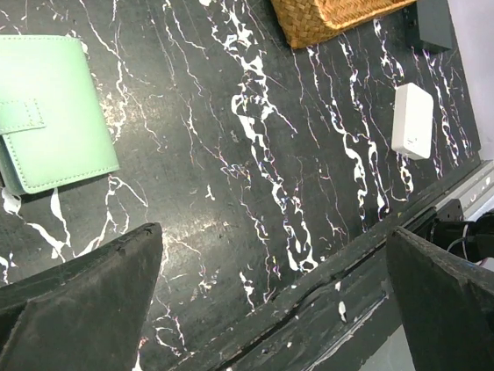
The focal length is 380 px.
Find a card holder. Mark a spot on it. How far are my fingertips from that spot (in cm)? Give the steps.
Where the fingertips would meet: at (272, 231), depth ≈ 14.9 cm
Card holder: at (40, 116), depth ≈ 25.5 cm
Forward = object depth - fingertip depth = 25.5 - 14.9 = 10.6 cm
Right of the fingertips ≈ -15.8 cm
Down from the fingertips ≈ -6.5 cm
Distance = √(forward² + right² + down²) = √(10.6² + (-15.8)² + (-6.5)²) = 20.1 cm
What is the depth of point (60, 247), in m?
0.288
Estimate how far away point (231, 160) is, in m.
0.386
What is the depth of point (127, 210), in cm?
32.0
